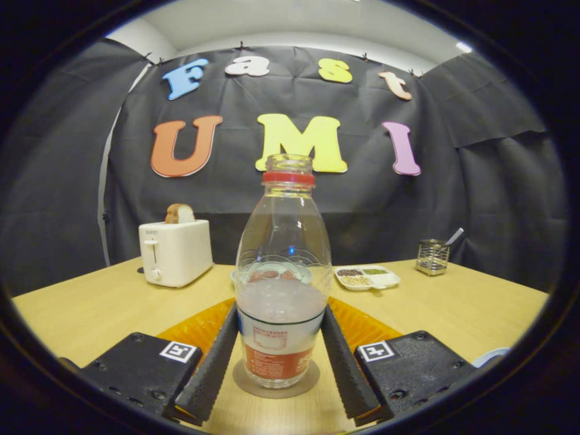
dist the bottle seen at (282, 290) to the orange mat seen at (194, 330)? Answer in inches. About 2.3 in apart.
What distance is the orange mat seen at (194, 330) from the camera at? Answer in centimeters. 8.6 cm.
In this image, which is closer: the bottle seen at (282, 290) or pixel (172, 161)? The bottle seen at (282, 290) is nearer the lens.
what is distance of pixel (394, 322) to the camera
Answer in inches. 9.0 in.
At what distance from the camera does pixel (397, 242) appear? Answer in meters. The depth is 0.700 m.
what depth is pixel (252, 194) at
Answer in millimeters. The depth is 651 mm.
